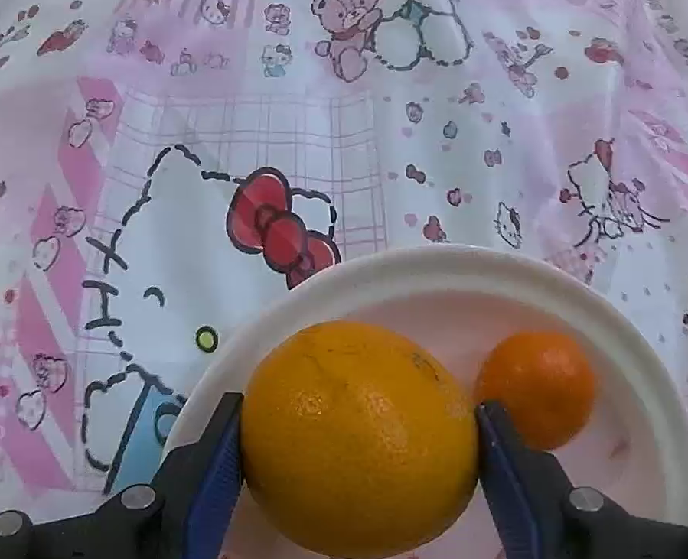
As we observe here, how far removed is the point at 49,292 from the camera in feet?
0.472

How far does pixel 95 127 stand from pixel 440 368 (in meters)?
0.167

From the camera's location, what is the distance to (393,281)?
0.160m

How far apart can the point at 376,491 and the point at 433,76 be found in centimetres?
18.1

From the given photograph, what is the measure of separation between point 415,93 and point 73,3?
0.198m

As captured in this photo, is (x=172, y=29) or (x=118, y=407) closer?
(x=118, y=407)

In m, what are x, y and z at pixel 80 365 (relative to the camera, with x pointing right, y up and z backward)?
(-0.089, -0.028, -0.140)

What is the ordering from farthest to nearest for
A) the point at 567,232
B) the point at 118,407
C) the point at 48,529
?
the point at 567,232 → the point at 118,407 → the point at 48,529

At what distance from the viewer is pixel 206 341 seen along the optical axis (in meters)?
0.161

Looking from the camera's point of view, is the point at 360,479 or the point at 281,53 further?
the point at 281,53

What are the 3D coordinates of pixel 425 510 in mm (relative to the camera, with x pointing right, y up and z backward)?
(16, -48, -88)

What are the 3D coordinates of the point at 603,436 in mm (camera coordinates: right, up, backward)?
(104, -63, -161)

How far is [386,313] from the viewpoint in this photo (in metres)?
0.161

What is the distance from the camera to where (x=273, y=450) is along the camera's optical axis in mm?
94

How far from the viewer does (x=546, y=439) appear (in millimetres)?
140

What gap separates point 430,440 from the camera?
0.091m

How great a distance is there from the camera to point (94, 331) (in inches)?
5.75

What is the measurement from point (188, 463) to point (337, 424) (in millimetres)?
31

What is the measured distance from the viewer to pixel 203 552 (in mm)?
72

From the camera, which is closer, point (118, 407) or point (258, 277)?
point (118, 407)

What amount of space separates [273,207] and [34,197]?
9.9cm

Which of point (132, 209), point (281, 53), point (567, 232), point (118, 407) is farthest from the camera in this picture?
point (281, 53)

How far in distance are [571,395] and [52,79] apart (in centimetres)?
25.1
